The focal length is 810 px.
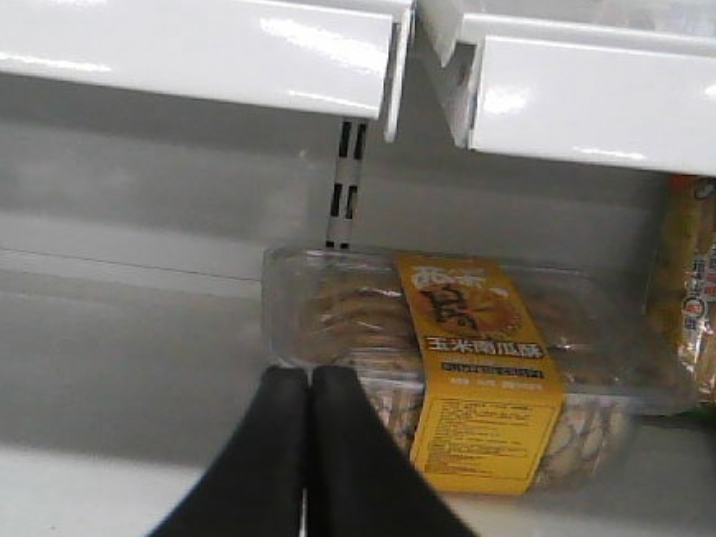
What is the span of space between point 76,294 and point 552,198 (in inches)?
14.72

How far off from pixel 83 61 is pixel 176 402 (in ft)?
1.151

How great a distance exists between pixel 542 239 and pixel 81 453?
366mm

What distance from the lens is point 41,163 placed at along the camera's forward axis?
0.608 m

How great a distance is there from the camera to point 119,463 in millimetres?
475

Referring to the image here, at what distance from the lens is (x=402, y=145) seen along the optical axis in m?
0.601

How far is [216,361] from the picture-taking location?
1.905ft

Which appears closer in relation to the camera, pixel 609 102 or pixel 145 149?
pixel 609 102

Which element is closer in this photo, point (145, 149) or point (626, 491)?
point (626, 491)

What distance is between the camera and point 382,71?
22.0 cm

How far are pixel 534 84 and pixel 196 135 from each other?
1.424 ft

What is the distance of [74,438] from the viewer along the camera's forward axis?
48.9 centimetres

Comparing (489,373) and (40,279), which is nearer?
(489,373)

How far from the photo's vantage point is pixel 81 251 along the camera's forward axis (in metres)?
0.639

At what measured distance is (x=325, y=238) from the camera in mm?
635

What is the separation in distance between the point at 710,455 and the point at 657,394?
136 mm

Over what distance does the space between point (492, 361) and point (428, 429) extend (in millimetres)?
50

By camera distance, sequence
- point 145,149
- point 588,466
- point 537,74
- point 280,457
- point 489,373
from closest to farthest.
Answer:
point 280,457 < point 537,74 < point 489,373 < point 588,466 < point 145,149

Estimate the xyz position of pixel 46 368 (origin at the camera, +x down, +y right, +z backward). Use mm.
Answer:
(67, -210, -544)

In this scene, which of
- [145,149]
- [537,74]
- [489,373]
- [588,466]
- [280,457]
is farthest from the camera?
[145,149]

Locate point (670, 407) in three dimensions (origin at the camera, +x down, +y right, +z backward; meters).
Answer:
(0.075, 0.169, -0.459)

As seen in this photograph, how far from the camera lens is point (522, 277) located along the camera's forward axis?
0.554 m

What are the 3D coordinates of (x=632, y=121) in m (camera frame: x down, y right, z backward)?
(-0.036, 0.067, -0.203)
